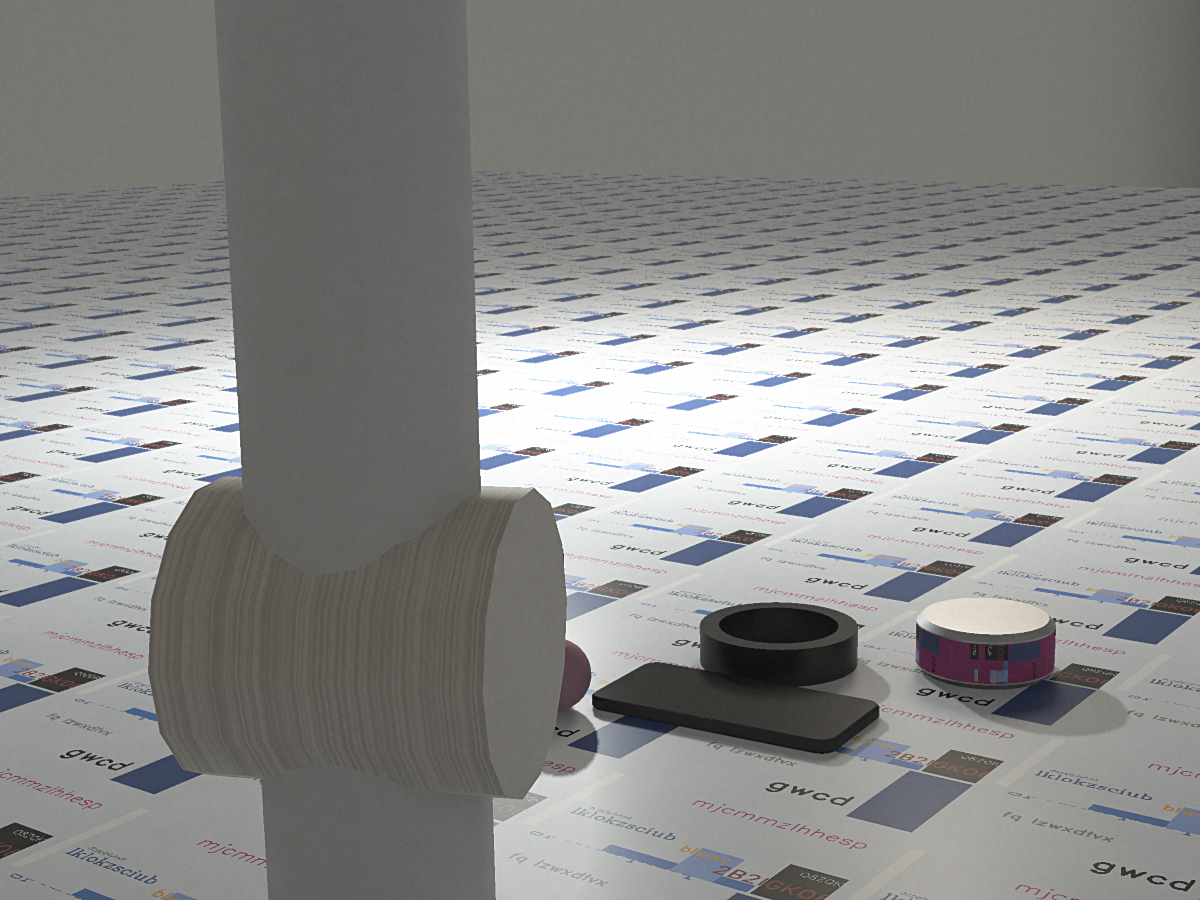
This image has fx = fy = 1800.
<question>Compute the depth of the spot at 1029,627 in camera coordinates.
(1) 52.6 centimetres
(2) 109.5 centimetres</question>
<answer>2</answer>
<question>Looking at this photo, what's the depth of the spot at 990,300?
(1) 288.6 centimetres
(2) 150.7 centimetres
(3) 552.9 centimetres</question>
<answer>1</answer>
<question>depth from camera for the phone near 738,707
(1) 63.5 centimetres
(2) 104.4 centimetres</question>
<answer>2</answer>
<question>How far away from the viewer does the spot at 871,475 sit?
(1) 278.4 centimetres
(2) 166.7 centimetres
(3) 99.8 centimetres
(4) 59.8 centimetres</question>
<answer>2</answer>
